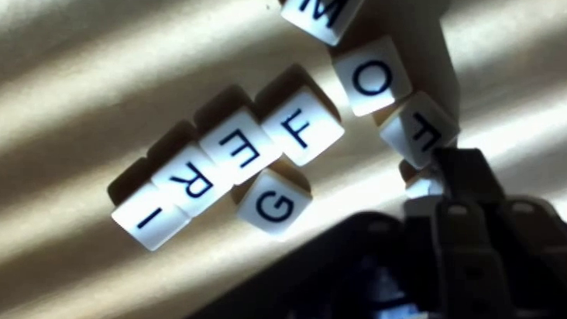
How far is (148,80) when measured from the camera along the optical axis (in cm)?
17.3

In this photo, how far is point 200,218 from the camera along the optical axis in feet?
0.625

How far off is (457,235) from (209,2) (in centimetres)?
9.5

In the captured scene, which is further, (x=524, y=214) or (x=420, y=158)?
(x=420, y=158)

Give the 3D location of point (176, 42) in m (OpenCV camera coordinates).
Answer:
(-0.031, -0.034, 0.167)

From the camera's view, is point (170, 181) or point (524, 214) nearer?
point (524, 214)

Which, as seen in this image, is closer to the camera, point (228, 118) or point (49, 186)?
point (228, 118)

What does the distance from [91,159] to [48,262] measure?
4.2 cm

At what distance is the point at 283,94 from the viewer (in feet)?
0.552

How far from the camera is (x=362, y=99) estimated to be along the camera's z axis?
16.3 cm

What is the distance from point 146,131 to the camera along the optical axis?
18.0cm

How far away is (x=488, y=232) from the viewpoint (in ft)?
0.384

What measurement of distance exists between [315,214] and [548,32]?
9.1 cm

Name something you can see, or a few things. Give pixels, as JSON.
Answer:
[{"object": "partly covered white tile", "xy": [422, 185]}]

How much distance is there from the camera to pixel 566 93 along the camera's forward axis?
0.161m

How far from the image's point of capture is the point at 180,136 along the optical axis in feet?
0.584

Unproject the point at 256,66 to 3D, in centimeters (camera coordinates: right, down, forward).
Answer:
(-0.8, -2.8, 16.8)

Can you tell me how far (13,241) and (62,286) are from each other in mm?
22
